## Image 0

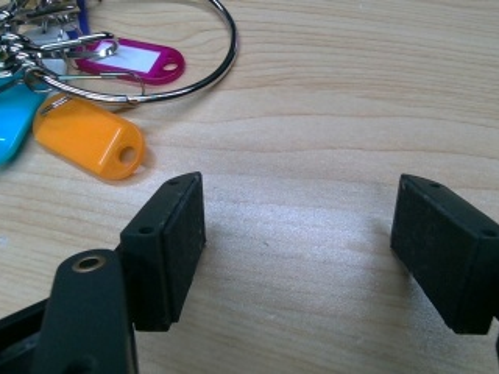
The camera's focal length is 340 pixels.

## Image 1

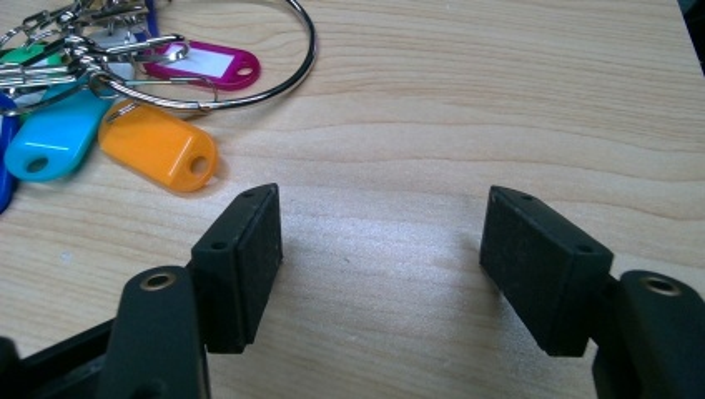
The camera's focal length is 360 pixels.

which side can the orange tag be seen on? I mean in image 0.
left
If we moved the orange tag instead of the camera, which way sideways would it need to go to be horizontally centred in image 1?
right
